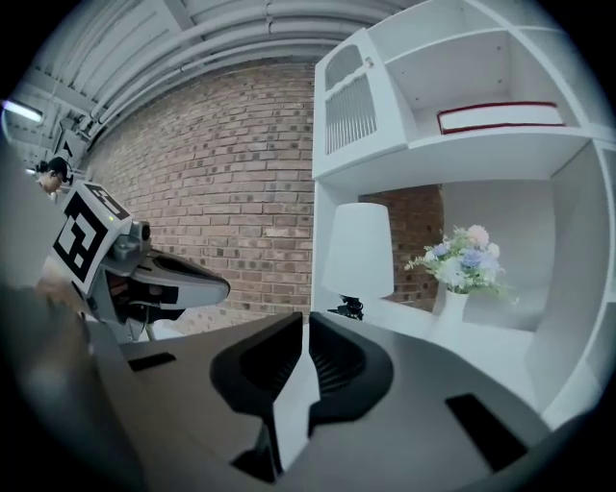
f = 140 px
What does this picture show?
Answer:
A wide-angle view past a robot gripper shows a white shelving unit with a lamp and a vase of flowers, next to a brick wall.
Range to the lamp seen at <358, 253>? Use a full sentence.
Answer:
Measured from the camera, the lamp seen at <358, 253> is 24.9 cm away.
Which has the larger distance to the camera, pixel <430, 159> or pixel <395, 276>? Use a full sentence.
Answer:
Of pixel <430, 159> and pixel <395, 276>, the one sitting further away is pixel <395, 276>.
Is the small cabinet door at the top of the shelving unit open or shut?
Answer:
The cabinet door is open.
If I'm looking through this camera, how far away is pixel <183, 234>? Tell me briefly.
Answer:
By my estimate, pixel <183, 234> is 70.2 cm from the camera.
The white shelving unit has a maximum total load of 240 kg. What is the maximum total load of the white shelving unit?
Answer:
240 kg
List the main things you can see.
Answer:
gripper, white shelves, lamp, vase of flowers, brick wall, another gripper, person
